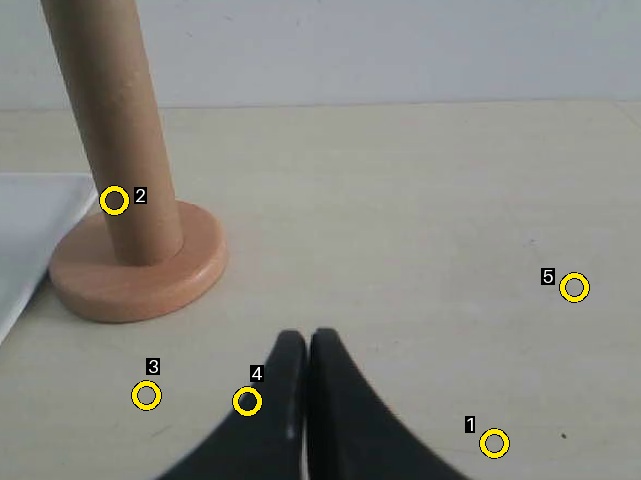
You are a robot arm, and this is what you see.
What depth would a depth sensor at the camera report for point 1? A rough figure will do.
Around 29 cm.
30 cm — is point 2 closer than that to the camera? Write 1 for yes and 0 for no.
0
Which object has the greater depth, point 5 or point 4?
Point 5.
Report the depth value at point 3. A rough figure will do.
Around 32 cm.
